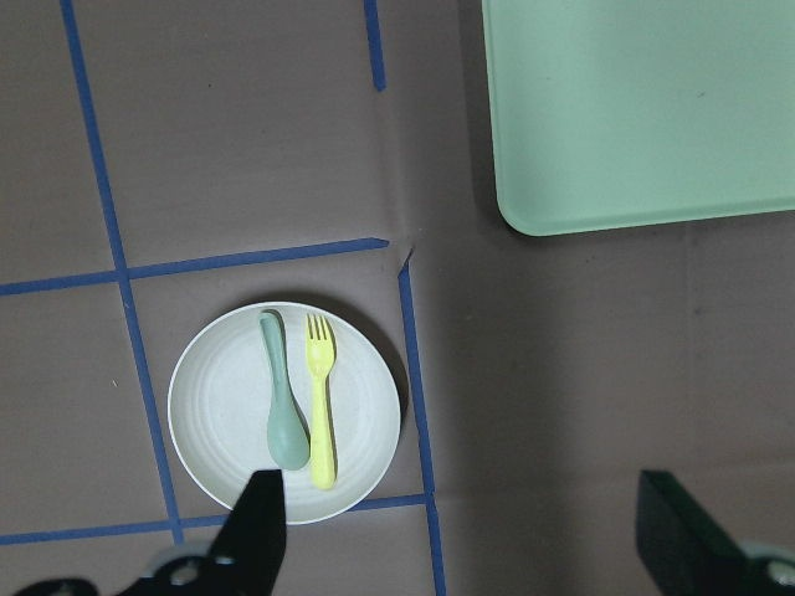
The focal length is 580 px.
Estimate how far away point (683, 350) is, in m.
0.505
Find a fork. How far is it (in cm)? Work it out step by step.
Pixel: (321, 354)
Endpoints: (320, 315), (321, 488)
Size in pixels = sqrt((321 - 320)^2 + (488 - 315)^2) = 173 px
Real size: about 15.7 cm
Depth = focal length * real size / size in pixels = 580 * 15.7 / 173 = 52.6 cm
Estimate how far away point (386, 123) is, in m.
0.471
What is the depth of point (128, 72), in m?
0.464
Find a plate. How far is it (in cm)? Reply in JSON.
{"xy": [219, 391], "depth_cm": 52.1}
